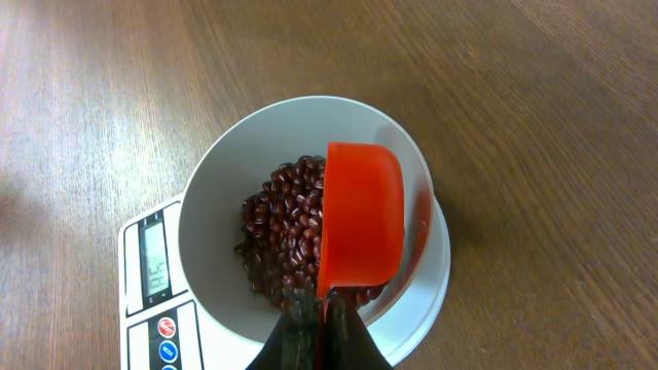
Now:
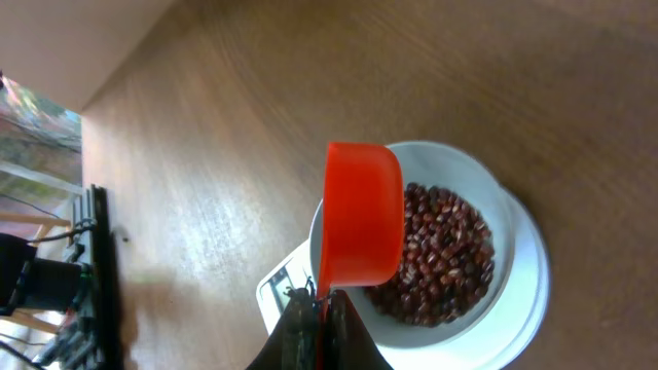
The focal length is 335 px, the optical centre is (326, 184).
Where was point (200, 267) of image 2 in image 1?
[61, 186]
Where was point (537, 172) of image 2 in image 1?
[467, 181]
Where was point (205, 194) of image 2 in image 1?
[95, 101]
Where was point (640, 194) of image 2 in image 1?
[552, 230]
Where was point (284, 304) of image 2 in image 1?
[148, 254]
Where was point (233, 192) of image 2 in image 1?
[131, 109]
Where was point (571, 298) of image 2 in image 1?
[459, 319]
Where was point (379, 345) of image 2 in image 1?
[233, 333]
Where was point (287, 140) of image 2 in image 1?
[214, 67]
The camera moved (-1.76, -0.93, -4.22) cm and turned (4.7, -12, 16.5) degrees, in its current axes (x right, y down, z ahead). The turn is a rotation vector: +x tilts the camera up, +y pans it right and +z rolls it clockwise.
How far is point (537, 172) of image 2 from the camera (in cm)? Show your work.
Same point in image 1: (467, 181)
Lens distortion: small
Corrected for the turn = (467, 181) rotated by (-4.7, 12, -16.5) degrees = (554, 154)
Parallax in y = 154 - 172 = -18 px
Pixels from centre = 154 - 184 = -30 px
Depth = (focal length * move down - pixels from centre * move ahead) / parallax = (335 * (-0.93) - (-30) * (-4.22)) / (-18) = (-311.55 - 126.6) / (-18) = -438.15 / (-18) = 24.3 cm
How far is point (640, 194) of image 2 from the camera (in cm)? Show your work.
Same point in image 1: (552, 230)
Lens distortion: small
Corrected for the turn = (552, 230) rotated by (-4.7, 12, -16.5) degrees = (684, 178)
Parallax in x = 684 - 640 = 44 px
Pixels from centre = 684 - 326 = 358 px
Depth = (focal length * move right - pixels from centre * move ahead) / parallax = (335 * (-1.76) - 358 * (-4.22)) / 44 = (-589.6 - (-1510.76)) / 44 = 921.16 / 44 = 20.9 cm
